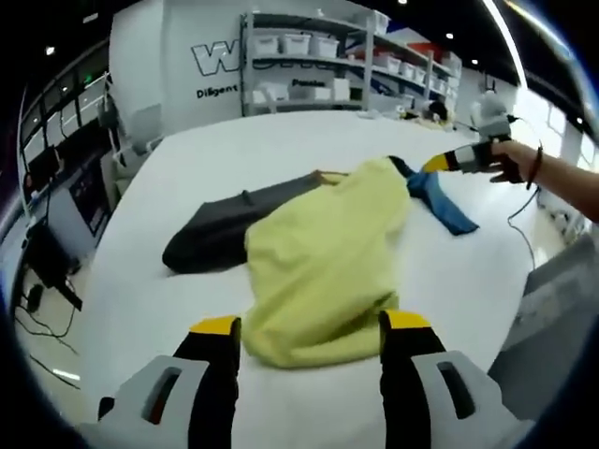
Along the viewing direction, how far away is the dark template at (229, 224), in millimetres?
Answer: Roughly 237 mm.
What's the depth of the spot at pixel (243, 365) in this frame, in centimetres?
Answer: Roughly 13.0 cm.
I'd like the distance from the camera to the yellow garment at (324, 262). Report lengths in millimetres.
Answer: Roughly 205 mm.
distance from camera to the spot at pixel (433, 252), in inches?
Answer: Roughly 8.9 in.
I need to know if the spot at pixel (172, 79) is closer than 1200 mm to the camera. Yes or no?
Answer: No.
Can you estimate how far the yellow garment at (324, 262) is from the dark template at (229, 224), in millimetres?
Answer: Roughly 124 mm.
